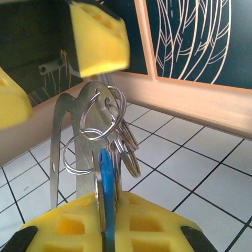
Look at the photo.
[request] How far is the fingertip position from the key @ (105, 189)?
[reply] About 1.2 inches from the key @ (105, 189).
